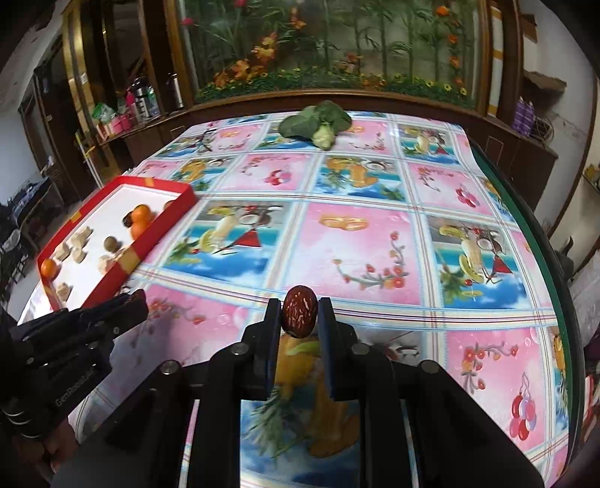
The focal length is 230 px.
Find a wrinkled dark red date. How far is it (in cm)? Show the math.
Pixel: (299, 314)
Opposite edges: (296, 337), (303, 285)
Span in the image = √((303 - 296)² + (337 - 285)²) = 52 px
Real span ≈ 2.6 cm
Depth = focal length · real span / span in the image = 230 · 2.6 / 52 = 11.5 cm
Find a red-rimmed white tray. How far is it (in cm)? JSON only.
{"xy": [103, 212], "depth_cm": 31.2}
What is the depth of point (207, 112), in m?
1.145
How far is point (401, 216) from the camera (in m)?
0.242
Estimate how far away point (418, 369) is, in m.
0.063
